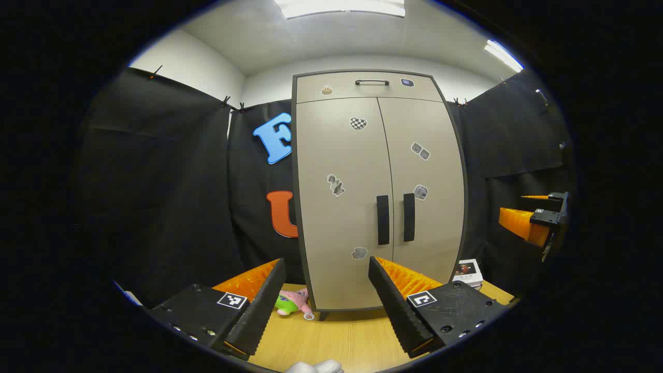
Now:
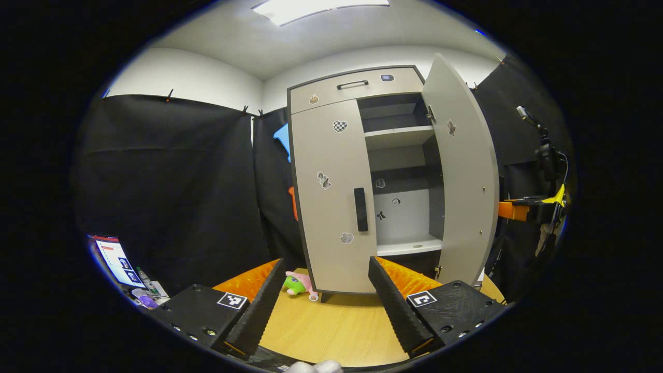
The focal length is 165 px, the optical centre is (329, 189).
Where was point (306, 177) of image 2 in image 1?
[313, 180]
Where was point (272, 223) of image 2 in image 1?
[245, 232]
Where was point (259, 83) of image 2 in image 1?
[242, 76]
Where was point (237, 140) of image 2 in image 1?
[213, 133]
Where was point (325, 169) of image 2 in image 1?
[337, 172]
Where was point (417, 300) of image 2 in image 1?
on the gripper
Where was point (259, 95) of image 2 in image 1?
[240, 89]
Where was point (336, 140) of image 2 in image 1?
[353, 139]
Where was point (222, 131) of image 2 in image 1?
[198, 121]
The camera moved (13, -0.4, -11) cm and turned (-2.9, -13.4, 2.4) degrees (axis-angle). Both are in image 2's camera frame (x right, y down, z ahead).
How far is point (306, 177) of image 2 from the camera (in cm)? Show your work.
Match in image 1: (313, 180)
Lens distortion: small
With the camera's turn undone = (313, 180) rotated by (2.9, 13.4, -2.4) degrees = (351, 171)
Shift in x = 351 - 306 = 45 px
Pixels from centre = 351 - 329 = 22 px
Depth = (focal length * move right - pixels from centre * move ahead) / shift = (165 * 13 - 22 * (-11)) / 45 = (2145 - (-242)) / 45 = 2387 / 45 = 53.0 cm
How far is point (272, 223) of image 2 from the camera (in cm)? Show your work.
Match in image 1: (245, 232)
Lens distortion: too large to triangulate
Depth ≈ 113.6 cm
